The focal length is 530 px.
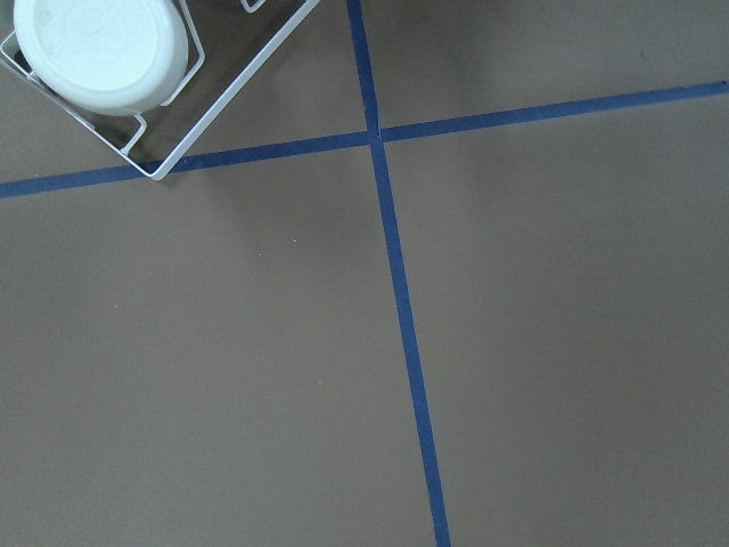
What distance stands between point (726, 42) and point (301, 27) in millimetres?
315

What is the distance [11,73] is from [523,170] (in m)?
0.358

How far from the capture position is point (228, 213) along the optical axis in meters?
0.365

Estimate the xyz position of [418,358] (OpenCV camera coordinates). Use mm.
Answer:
(38, 58, 373)

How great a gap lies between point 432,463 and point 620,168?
0.252 meters

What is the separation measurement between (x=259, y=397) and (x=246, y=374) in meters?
0.018

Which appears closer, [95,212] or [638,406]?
[95,212]

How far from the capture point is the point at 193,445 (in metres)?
0.361

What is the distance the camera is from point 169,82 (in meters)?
0.231

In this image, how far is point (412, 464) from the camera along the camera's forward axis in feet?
1.220

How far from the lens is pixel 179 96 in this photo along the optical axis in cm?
36.2

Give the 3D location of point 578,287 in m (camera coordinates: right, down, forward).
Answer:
(0.153, 0.008, 0.382)

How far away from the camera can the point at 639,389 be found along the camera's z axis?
1.261 ft

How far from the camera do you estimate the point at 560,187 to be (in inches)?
15.03

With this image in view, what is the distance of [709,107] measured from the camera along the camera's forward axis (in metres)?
0.391

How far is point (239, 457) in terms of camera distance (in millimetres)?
364

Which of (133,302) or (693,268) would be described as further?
(693,268)

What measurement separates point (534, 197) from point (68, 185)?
0.322 m

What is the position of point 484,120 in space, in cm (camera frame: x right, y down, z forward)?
(8.5, -11.2, 37.8)

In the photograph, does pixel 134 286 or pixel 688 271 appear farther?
pixel 688 271

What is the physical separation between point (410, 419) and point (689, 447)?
20.8 centimetres
